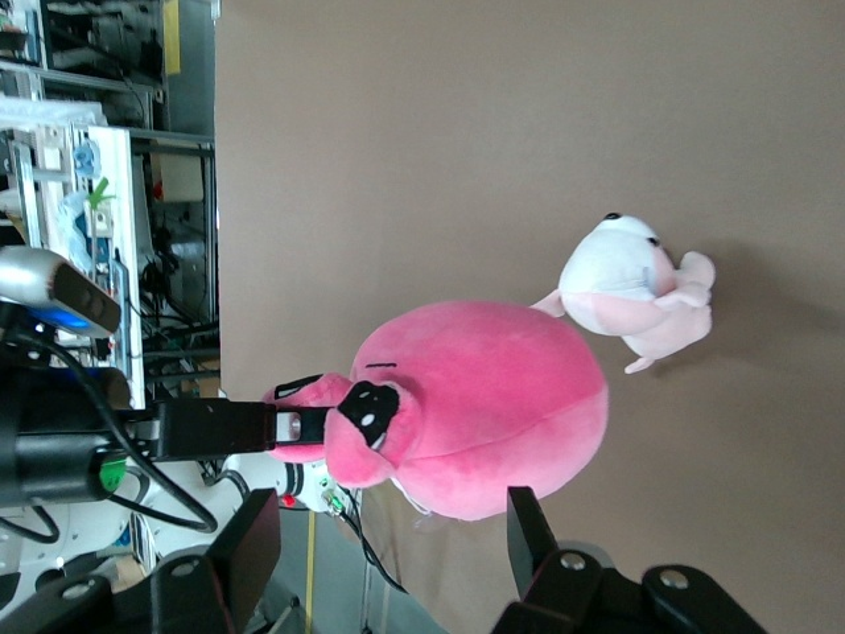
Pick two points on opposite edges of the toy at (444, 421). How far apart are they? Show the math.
Actual size ≈ 15.1 cm
Endpoints: (339, 483), (584, 340)
Size in the image = √((584 - 339)² + (483 - 340)²) = 284 px
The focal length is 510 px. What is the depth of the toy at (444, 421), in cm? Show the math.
Depth = focal length × actual size / size in the image = 510 × 15.1 / 284 = 27.1 cm
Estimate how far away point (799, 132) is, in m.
0.469
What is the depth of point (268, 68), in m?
1.185
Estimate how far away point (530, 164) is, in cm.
68.9
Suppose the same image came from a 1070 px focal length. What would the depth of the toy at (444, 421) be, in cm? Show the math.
Depth = focal length × actual size / size in the image = 1070 × 15.1 / 284 = 56.9 cm
